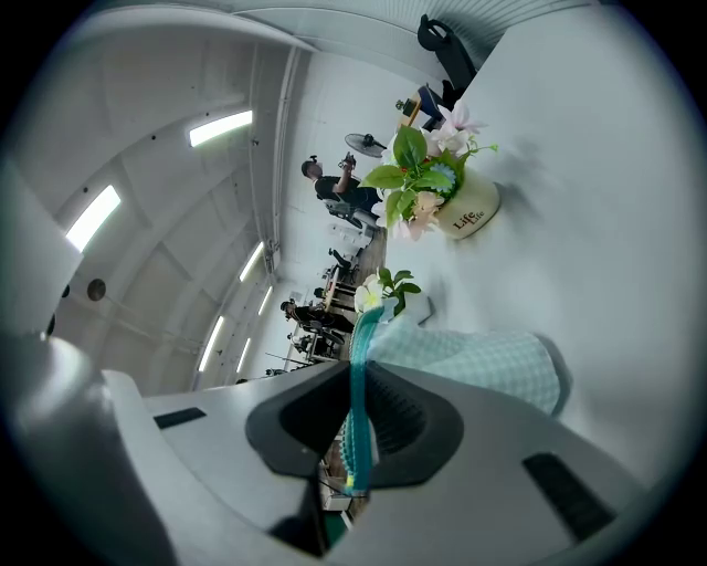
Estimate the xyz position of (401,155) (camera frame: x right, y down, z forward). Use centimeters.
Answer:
(5.6, -16.4, 18.3)

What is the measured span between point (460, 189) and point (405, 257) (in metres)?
0.301

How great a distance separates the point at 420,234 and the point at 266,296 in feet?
19.255

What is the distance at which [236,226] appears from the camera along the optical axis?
3.556 m

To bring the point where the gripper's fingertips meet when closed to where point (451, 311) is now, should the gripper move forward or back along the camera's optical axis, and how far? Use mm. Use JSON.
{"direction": "forward", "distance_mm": 152}

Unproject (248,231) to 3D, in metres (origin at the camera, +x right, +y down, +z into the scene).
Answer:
(-3.061, -1.384, 4.033)

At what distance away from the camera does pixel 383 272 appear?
296 mm

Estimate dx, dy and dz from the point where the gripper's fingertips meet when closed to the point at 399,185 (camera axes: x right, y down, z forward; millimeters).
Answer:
(56, -169, 76)

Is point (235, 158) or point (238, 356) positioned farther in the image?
point (238, 356)

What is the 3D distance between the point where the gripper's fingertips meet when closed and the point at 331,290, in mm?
2893

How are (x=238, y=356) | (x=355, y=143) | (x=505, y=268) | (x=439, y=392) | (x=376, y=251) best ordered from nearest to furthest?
(x=439, y=392), (x=505, y=268), (x=355, y=143), (x=376, y=251), (x=238, y=356)

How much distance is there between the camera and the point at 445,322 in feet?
0.863

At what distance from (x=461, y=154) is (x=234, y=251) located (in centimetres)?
497.0

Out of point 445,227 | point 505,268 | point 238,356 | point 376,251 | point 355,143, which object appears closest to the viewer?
point 505,268

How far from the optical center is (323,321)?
2.820 metres

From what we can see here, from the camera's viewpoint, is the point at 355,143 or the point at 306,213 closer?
the point at 355,143

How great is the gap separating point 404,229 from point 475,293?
146 mm

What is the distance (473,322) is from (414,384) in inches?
7.66

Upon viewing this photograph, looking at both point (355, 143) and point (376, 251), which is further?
point (376, 251)

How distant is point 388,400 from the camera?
0.077 m

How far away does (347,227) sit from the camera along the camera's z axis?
4.551m

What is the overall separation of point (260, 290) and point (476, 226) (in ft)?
19.873

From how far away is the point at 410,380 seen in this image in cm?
7.5

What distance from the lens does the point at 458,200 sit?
212 mm

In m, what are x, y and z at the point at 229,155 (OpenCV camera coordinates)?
(-2.542, -2.483, 2.317)

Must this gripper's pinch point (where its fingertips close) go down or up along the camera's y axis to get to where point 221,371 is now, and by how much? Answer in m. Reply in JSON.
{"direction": "down", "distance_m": 2.710}

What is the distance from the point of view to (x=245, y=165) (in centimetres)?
286.8
